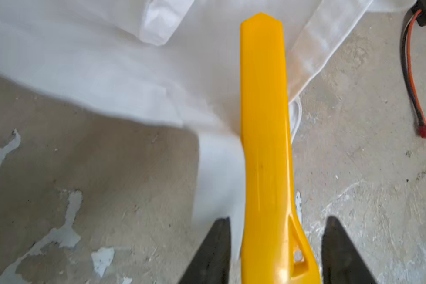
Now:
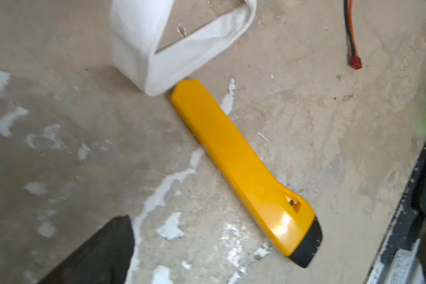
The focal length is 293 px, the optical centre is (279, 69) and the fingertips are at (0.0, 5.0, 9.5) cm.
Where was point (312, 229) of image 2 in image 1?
out of view
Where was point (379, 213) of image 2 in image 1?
out of view
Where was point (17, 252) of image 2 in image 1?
out of view
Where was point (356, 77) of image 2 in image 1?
out of view
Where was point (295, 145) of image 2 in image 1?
[371, 248]
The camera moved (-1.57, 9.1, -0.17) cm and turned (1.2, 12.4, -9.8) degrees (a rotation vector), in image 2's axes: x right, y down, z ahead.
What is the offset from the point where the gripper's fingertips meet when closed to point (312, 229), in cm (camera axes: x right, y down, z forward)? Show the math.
In image 1: out of view, so can't triangulate
Estimated depth ≈ 22.1 cm
Right of the camera ≈ 2.5 cm
Down from the camera ≈ 11.3 cm
From the fingertips = (right, down, depth) - fingertips = (2.5, 11.3, 22.1) - (0.0, 5.0, 9.5) = (2.5, 6.3, 12.6) cm
Between the fingers? no
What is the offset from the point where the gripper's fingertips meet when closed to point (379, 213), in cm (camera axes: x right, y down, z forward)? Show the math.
In image 1: out of view, so can't triangulate
Estimated depth ≈ 28.5 cm
Right of the camera ≈ 9.7 cm
Down from the camera ≈ 13.1 cm
From the fingertips = (right, down, depth) - fingertips = (9.7, 13.1, 28.5) - (0.0, 5.0, 9.5) = (9.7, 8.1, 19.0) cm
Between the fingers? no
